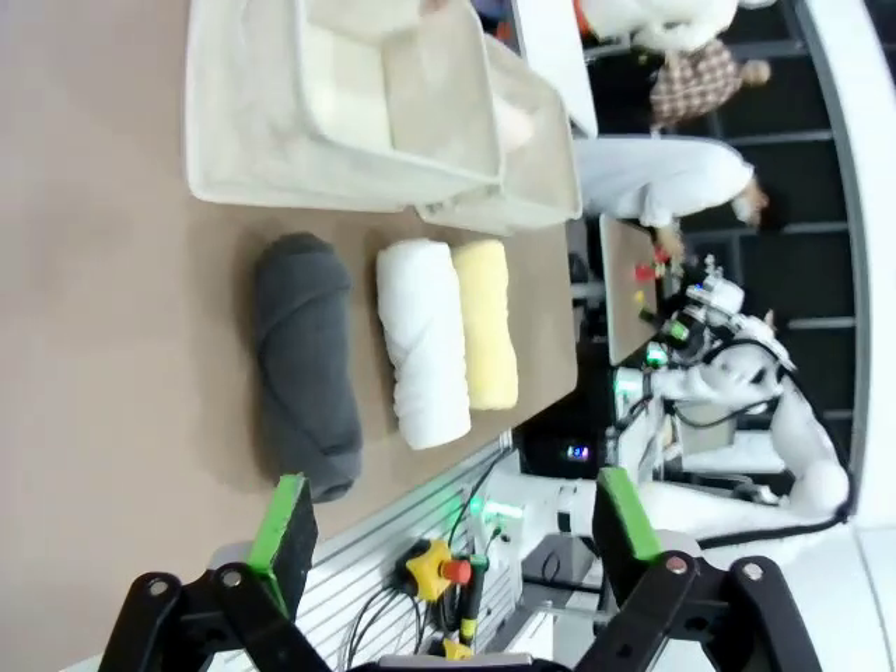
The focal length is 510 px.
Grasp planning: width of the white towel at x=417, y=287? Roughly is fine.
=> Close to 8 centimeters.
Could you tell me how long the dark grey towel at x=310, y=409 is in the real world? Roughly is fine.
=> 21 centimeters end to end.
Find the true width of the dark grey towel at x=310, y=409. Roughly is fine.
=> Best guess: 7 centimeters.
Please give distance of the yellow towel at x=480, y=262 from the dark grey towel at x=310, y=409. Roughly is fine.
=> approx 31 centimeters
Along the viewing direction, how far away is the yellow towel at x=480, y=262? Roughly is fine.
=> Maybe 61 centimeters.
What's the span of the white towel at x=417, y=287 along its longest direction? Roughly is fine.
=> I'd say 21 centimeters.
